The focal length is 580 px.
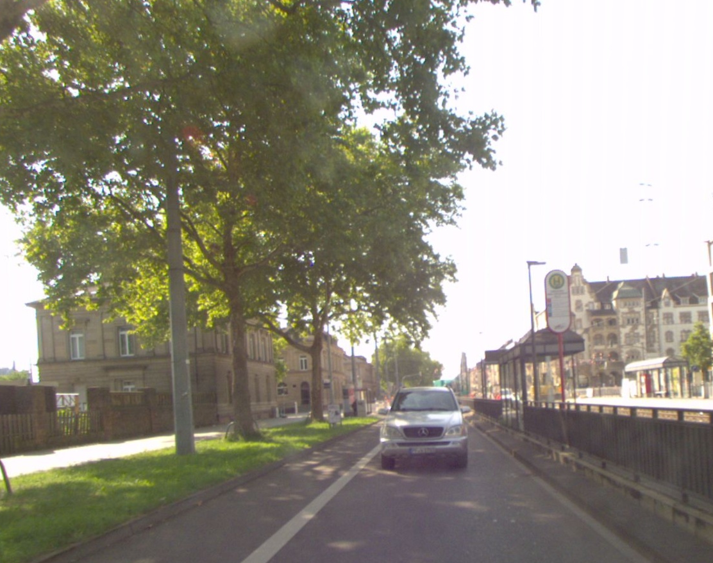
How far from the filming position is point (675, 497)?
5.28 meters

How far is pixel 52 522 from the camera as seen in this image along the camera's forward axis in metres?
8.18

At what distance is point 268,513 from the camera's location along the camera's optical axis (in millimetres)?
8306

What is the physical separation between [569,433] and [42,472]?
1406 centimetres

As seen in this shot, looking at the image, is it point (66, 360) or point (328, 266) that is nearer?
point (328, 266)

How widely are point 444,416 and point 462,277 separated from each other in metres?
20.6

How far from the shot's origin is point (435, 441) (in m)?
11.1

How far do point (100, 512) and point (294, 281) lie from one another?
2000 cm

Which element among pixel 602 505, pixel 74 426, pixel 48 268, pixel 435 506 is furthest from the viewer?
pixel 74 426

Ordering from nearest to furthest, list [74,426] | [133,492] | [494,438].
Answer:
[133,492] < [494,438] < [74,426]

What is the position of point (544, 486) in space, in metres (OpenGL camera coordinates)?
(3.24, -3.44, -9.19)

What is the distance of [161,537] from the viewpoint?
7.20m

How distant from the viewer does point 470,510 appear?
25.7ft

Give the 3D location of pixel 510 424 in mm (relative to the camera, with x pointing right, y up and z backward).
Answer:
(5179, -4675, -18328)

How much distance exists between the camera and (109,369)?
145 feet

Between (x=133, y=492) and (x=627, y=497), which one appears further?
(x=133, y=492)

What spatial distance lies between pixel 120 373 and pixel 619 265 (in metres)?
37.8

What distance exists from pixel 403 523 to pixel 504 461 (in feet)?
22.7

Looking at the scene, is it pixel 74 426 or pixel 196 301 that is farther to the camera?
pixel 196 301

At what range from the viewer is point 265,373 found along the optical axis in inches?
2156

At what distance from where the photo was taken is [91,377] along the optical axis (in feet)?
146

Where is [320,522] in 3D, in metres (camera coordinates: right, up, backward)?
(-0.46, -3.24, -7.58)

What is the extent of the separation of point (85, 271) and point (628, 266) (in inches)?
734
